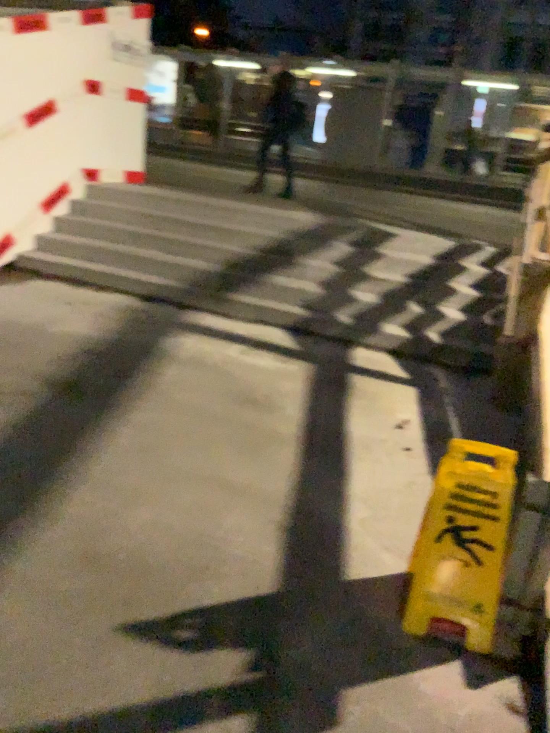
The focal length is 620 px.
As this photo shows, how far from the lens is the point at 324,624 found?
1982mm

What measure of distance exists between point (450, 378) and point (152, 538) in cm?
296

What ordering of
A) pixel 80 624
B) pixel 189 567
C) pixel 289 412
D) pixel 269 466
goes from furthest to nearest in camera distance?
1. pixel 289 412
2. pixel 269 466
3. pixel 189 567
4. pixel 80 624

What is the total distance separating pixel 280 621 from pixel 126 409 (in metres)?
1.73

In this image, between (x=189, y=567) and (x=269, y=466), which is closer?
(x=189, y=567)

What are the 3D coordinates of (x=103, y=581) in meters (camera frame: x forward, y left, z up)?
(2.05, 0.57, -0.74)

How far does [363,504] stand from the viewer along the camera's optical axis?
2752 millimetres

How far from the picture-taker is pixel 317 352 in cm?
492

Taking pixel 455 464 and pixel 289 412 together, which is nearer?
pixel 455 464

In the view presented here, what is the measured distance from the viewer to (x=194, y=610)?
1.96m

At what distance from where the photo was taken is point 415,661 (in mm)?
1880

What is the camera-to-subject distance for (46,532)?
7.39ft

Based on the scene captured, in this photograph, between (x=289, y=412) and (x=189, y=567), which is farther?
(x=289, y=412)

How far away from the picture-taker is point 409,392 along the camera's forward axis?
167 inches

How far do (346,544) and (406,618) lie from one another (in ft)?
1.60

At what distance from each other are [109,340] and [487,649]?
333cm

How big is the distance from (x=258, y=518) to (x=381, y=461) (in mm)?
911

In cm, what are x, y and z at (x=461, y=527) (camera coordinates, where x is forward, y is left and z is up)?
(200, -61, -55)

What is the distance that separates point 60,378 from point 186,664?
2313 mm

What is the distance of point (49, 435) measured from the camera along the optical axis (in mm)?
2963

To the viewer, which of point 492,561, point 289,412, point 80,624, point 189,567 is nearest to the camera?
point 80,624

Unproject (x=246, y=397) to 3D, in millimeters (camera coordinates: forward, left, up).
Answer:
(3787, 170, -243)

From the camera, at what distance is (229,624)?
192cm
